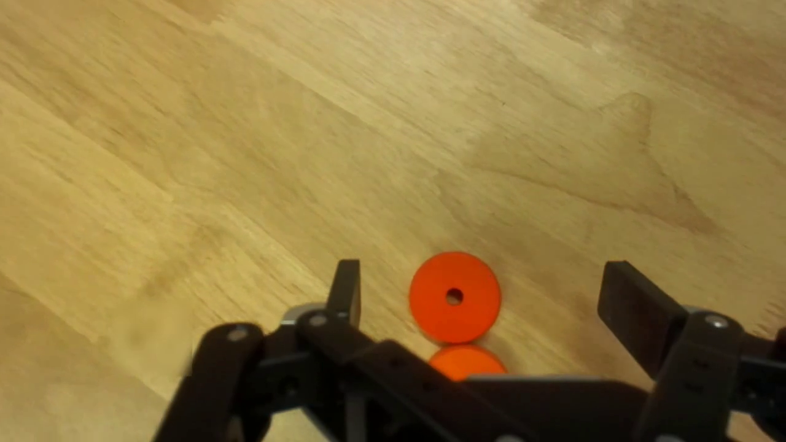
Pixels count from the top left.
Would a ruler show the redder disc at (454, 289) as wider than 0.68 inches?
Yep.
